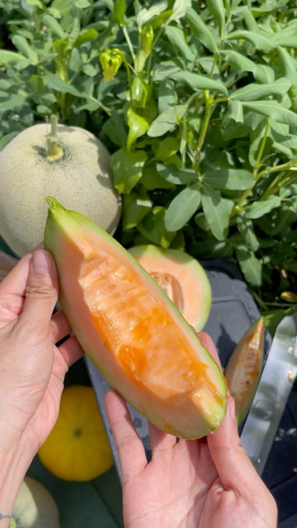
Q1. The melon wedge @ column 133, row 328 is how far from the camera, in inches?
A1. Maybe 13.7 in.

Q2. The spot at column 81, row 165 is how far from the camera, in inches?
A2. Maybe 15.1 in.

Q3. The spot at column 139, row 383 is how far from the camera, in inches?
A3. Maybe 12.8 in.

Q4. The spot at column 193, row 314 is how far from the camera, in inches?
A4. Maybe 15.3 in.

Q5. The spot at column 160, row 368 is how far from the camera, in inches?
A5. Maybe 13.1 in.

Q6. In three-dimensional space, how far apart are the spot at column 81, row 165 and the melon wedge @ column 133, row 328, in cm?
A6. roughly 11.8 cm

